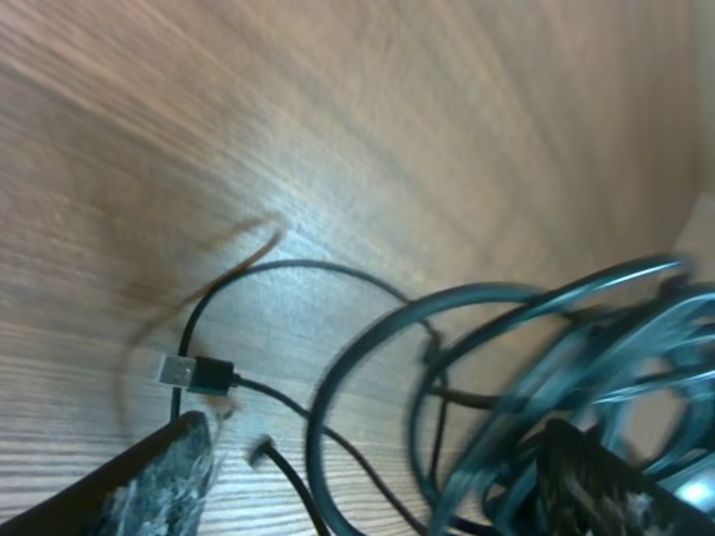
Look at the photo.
### From the camera's point of view, which is nearer: point (x=48, y=122) or point (x=696, y=52)? Reply in plain English.
Of point (x=48, y=122) and point (x=696, y=52), the one in front from the camera's view is point (x=48, y=122).

### Please report the distance between the lens and point (x=33, y=462). Reply in plain English.
Looking through the camera, point (x=33, y=462) is about 197 millimetres away.

### Say the depth of point (x=134, y=207). Reply in plain English.
In this image, the depth of point (x=134, y=207) is roughly 187 millimetres.

### With point (x=587, y=468) as zero, what's the depth of point (x=697, y=496)? Reply in plain English.
Point (x=697, y=496) is farther from the camera than point (x=587, y=468) by 82 millimetres.

### What's the range from the camera to point (x=67, y=171)? Reply in plain English.
Looking through the camera, point (x=67, y=171) is about 168 millimetres away.

